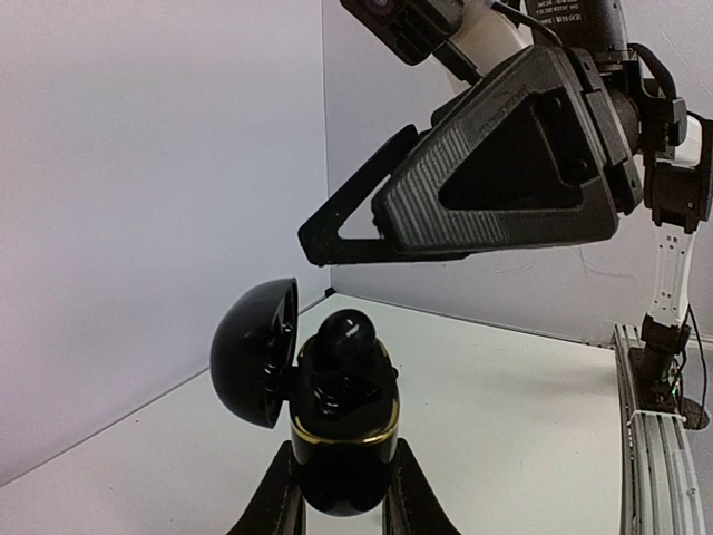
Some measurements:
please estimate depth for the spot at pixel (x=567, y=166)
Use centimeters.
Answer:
10.3 cm
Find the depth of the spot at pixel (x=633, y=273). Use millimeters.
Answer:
653 mm
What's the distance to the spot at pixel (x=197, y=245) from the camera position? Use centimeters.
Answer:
64.6 cm
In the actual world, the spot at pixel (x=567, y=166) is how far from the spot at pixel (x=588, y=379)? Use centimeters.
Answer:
64.4 cm
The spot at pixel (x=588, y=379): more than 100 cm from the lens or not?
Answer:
Nope
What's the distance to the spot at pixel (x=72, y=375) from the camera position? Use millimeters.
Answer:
456 mm
